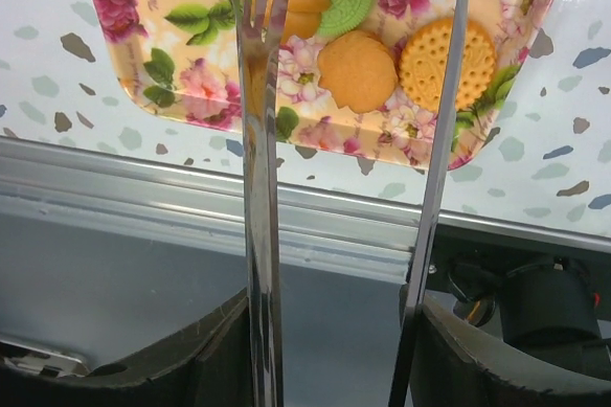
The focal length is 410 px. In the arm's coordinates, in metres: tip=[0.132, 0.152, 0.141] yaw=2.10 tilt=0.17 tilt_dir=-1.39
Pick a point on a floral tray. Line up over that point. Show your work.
Floral tray: pixel (171, 37)
Going straight down, the gripper lands at: (370, 108)
Error right in the image ≈ -0.113 m
Error up in the image ≈ 0.035 m
Image right, in the arm's axes = (cos(yaw), sin(yaw)) = (cos(2.10), sin(2.10)) = (-0.505, 0.863)
Image up, in the arm's axes = (-sin(yaw), cos(yaw)) = (-0.863, -0.505)
Move = error right × image right + error up × image up = -0.113 × (-0.505, 0.863) + 0.035 × (-0.863, -0.505) = (0.027, -0.115) m
Goal = tip + move = (0.132, 0.152) + (0.027, -0.115) = (0.159, 0.037) m
Distance to move = √(0.027² + (-0.115)²) = 0.118 m
Lined up already (within 0.02 m)? 0.118 ≥ 0.02, so no
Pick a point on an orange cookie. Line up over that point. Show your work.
Orange cookie: pixel (356, 65)
Going straight down, the gripper lands at: (370, 108)
Error right in the image ≈ -0.007 m
Error up in the image ≈ 0.032 m
Image right, in the arm's axes = (cos(yaw), sin(yaw)) = (cos(2.10), sin(2.10)) = (-0.505, 0.863)
Image up, in the arm's axes = (-sin(yaw), cos(yaw)) = (-0.863, -0.505)
Move = error right × image right + error up × image up = -0.007 × (-0.505, 0.863) + 0.032 × (-0.863, -0.505) = (-0.024, -0.022) m
Goal = tip + move = (0.132, 0.152) + (-0.024, -0.022) = (0.108, 0.130) m
Distance to move = √((-0.024)² + (-0.022)²) = 0.033 m
Lined up already (within 0.02 m)? 0.033 ≥ 0.02, so no
